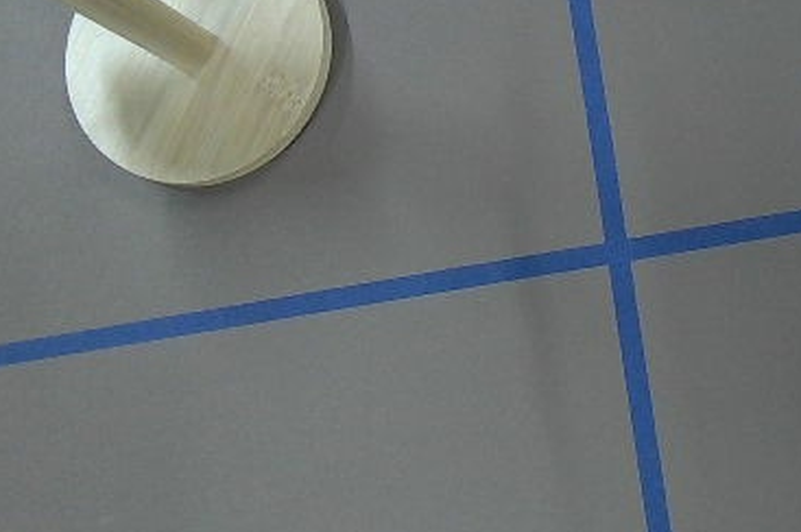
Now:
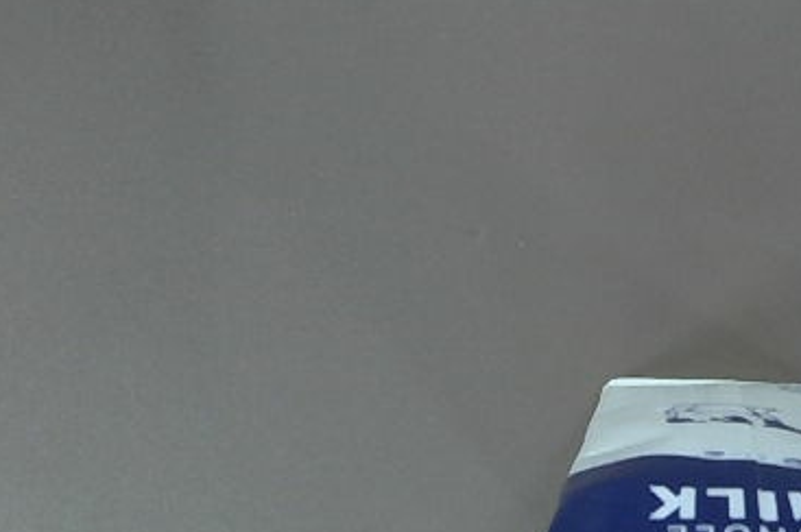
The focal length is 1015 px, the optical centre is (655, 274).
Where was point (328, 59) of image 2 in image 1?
out of view
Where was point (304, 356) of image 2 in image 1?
out of view
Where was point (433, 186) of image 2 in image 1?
out of view
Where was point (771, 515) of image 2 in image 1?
out of view
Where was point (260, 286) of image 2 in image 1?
out of view
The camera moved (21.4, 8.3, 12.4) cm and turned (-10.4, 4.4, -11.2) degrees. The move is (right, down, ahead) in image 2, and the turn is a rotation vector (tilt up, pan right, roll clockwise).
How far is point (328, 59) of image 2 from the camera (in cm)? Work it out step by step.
Same point in image 1: out of view, so can't triangulate
Depth ≈ 31.8 cm
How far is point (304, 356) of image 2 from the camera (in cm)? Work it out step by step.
Same point in image 1: out of view, so can't triangulate
Depth ≈ 32.4 cm
